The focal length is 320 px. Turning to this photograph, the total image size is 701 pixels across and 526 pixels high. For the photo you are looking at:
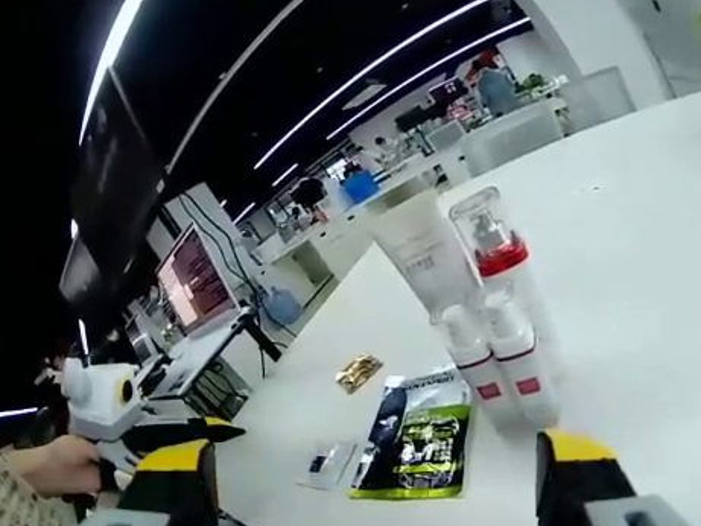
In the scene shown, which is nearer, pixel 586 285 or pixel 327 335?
pixel 586 285

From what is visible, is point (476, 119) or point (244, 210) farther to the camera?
point (244, 210)

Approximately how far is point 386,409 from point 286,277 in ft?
11.837

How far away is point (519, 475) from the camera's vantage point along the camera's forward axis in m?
0.164

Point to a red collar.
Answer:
(491, 263)

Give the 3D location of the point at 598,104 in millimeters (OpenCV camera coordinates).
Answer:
(1328, -946, 1213)

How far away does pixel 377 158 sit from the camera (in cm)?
472.8

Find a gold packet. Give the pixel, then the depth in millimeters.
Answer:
[359, 374], 429 millimeters

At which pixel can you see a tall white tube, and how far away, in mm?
(415, 248), 226 mm

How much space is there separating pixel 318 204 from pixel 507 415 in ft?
10.201

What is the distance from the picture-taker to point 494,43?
13.091 feet

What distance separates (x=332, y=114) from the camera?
16.746ft

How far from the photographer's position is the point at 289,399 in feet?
1.634

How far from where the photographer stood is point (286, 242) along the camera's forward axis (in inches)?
152.95

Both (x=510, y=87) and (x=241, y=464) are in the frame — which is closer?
(x=241, y=464)

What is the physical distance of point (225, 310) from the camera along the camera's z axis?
2.311ft

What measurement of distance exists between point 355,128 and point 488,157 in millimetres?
4572

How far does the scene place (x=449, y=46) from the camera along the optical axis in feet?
14.041

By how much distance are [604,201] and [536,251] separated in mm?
162

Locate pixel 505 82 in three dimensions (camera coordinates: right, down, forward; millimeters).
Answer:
(1729, -2170, 2988)

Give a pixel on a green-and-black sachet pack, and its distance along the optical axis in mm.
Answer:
(420,435), 258 mm
